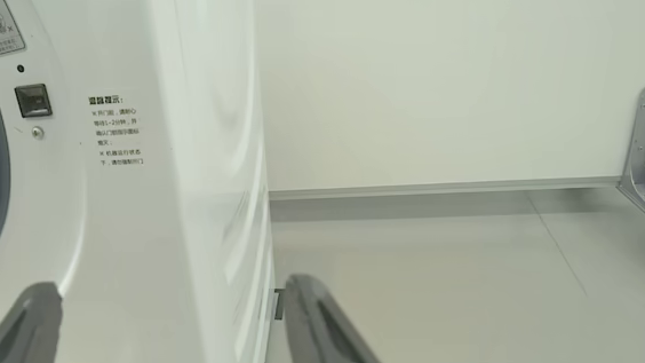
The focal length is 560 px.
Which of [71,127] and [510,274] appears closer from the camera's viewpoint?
[71,127]

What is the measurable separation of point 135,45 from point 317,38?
598 millimetres

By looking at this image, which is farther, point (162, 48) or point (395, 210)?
point (395, 210)

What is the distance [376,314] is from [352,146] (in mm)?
279

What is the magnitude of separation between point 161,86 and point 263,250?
43.7cm

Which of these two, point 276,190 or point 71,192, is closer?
point 71,192

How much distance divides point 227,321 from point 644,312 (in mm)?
637

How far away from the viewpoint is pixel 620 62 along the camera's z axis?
961mm

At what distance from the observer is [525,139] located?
3.289 ft

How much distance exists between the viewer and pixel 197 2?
383 mm

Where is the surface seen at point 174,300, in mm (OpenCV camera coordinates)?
(-104, 85, 386)

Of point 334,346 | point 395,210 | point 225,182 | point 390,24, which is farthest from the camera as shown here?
point 395,210

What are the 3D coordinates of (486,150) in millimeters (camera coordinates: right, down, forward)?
(255, -47, 1003)

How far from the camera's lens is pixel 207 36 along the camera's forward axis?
1.344 feet

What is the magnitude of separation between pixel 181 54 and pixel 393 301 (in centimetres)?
62.3

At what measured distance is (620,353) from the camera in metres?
0.794

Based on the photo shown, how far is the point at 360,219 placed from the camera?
1102 mm

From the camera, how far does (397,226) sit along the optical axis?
3.534ft

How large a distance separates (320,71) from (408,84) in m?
0.136

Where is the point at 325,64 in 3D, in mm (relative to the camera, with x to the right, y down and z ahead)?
(1, -178, 904)

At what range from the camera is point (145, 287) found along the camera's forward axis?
38.2 centimetres

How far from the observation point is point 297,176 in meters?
0.983

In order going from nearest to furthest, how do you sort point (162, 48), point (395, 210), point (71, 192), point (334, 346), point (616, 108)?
1. point (334, 346)
2. point (162, 48)
3. point (71, 192)
4. point (616, 108)
5. point (395, 210)
